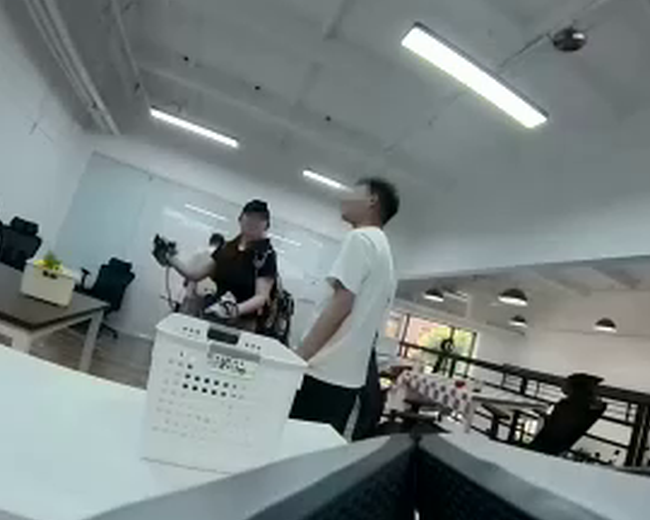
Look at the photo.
distance camera to the surface at (x=578, y=157) = 3.21 m
sensor-to-surface at (x=526, y=347) distance = 5.99 m
basket position in the image = (x=220, y=391)
